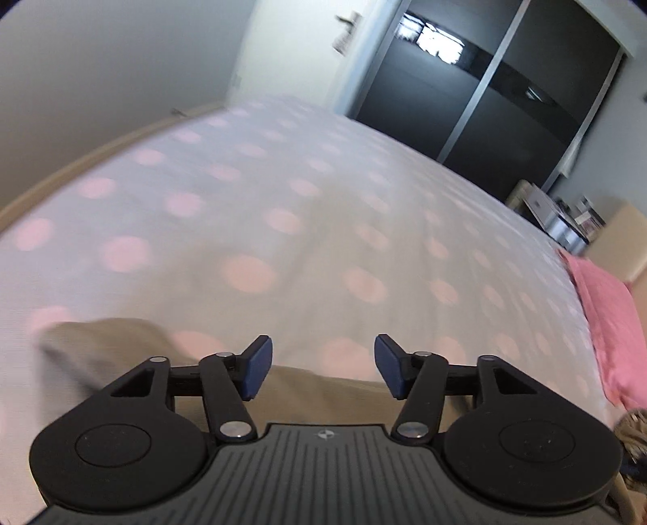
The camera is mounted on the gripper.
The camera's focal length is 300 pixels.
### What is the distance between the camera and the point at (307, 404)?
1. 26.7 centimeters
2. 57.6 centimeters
1

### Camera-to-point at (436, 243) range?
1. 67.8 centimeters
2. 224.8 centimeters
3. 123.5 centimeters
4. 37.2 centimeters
1

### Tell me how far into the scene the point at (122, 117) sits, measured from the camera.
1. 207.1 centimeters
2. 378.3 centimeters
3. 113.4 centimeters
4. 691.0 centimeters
3

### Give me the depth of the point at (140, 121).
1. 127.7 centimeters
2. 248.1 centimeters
1

